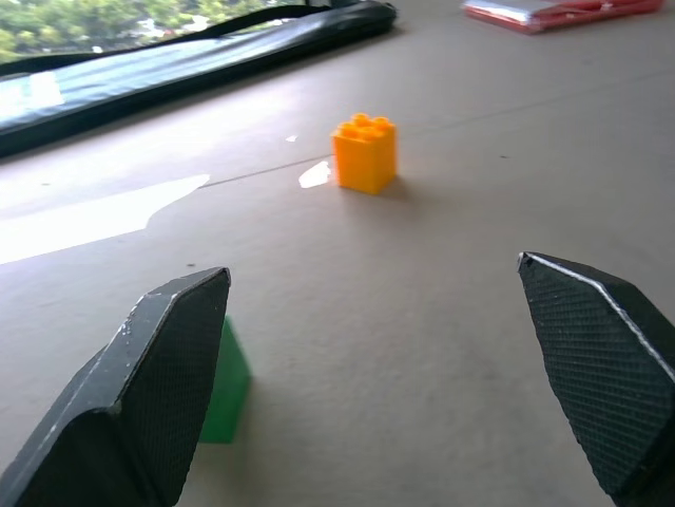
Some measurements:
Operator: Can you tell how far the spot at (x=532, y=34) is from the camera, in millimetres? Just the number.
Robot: 544
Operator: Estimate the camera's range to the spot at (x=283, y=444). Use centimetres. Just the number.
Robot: 15
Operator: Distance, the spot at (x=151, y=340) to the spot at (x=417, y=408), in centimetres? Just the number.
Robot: 11
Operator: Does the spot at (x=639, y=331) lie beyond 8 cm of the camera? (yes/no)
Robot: no
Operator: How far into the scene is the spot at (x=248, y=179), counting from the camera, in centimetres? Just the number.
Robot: 32
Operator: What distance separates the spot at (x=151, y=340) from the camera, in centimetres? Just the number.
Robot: 6
